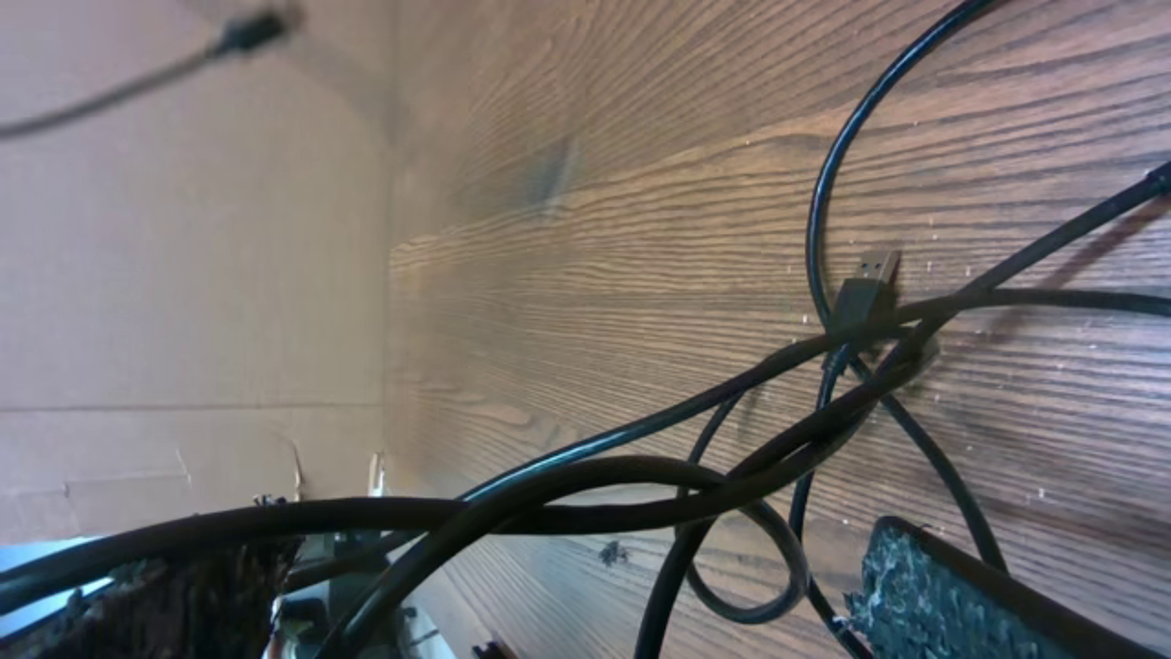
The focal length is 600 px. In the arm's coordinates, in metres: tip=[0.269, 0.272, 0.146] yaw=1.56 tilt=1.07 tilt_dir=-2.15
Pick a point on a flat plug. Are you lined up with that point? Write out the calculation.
Flat plug: pixel (875, 277)
Where the gripper would land if lowered straight down: (1015, 460)
Offset right in the image ≈ -0.044 m
Offset up in the image ≈ 0.062 m
Image right, in the arm's axes = (cos(yaw), sin(yaw)) = (cos(1.56), sin(1.56)) = (0.011, 1.000)
Image up, in the arm's axes = (-sin(yaw), cos(yaw)) = (-1.000, 0.011)
Move = offset right × image right + offset up × image up = -0.044 × (0.011, 1.000) + 0.062 × (-1.000, 0.011) = (-0.062, -0.043) m
New position = tip + move = (0.269, 0.272) + (-0.062, -0.043) = (0.207, 0.229) m
Distance to move = √((-0.062)² + (-0.043)²) = 0.075 m
Lined up (within 0.02 m)? 0.075 ≥ 0.02, so no
